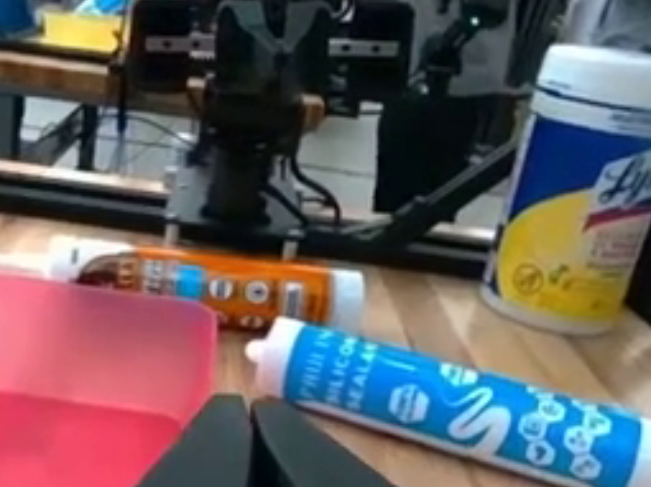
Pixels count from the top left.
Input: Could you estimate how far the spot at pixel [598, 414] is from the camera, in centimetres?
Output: roughly 46.3 cm
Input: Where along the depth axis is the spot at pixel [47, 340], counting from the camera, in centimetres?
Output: roughly 44.7 cm
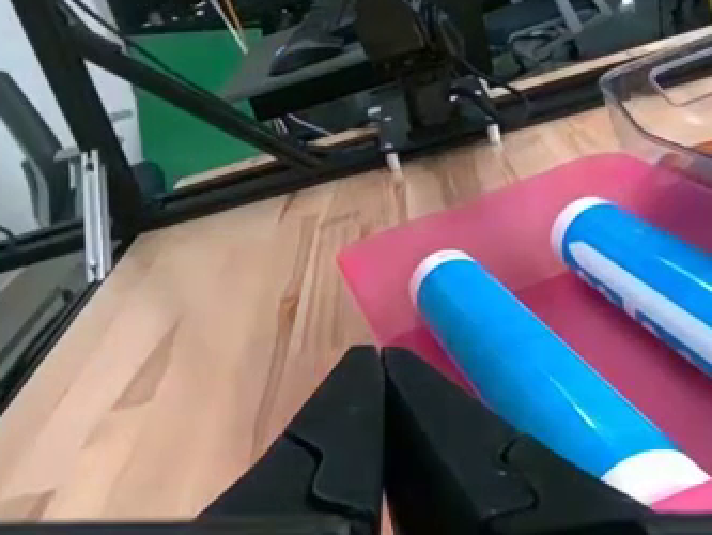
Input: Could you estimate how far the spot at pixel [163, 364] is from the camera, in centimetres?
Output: roughly 49.6 cm
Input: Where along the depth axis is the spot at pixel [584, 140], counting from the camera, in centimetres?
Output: roughly 64.0 cm
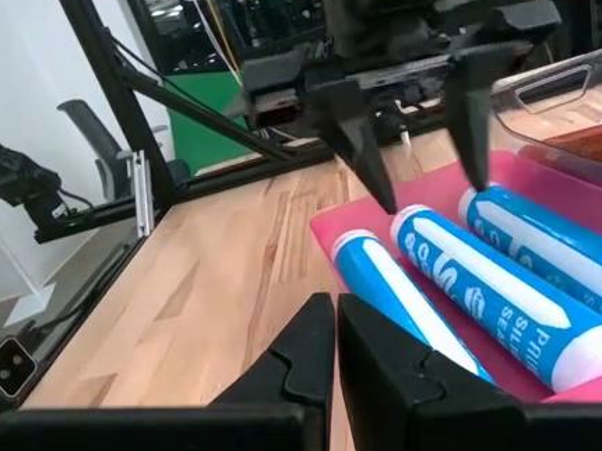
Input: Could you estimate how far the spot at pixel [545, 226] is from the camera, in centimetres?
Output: roughly 29.6 cm
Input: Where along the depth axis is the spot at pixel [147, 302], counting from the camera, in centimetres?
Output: roughly 50.0 cm
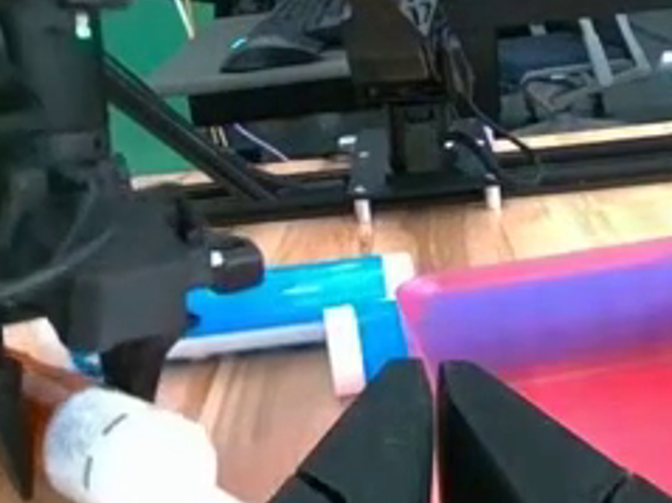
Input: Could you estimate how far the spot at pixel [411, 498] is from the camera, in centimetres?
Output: roughly 7.0 cm
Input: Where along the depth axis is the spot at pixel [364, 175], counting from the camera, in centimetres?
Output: roughly 78.3 cm
